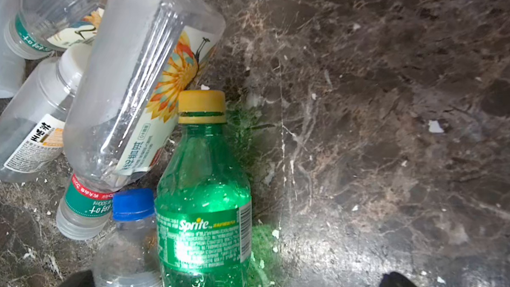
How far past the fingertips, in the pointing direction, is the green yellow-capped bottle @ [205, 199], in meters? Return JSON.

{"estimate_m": 0.065}

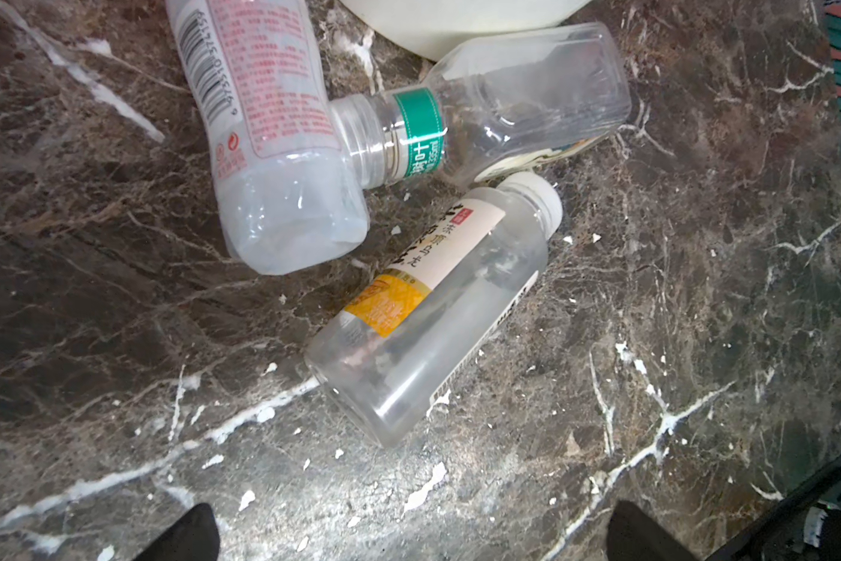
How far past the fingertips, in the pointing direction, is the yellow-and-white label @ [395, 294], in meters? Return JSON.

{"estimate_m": 0.091}

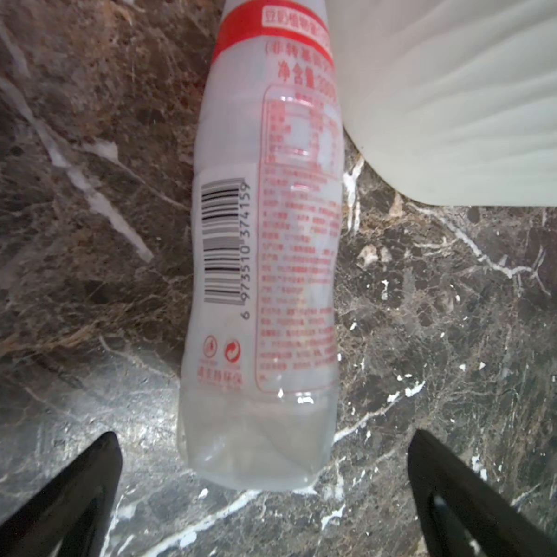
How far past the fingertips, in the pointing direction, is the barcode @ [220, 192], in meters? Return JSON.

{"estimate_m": 0.034}

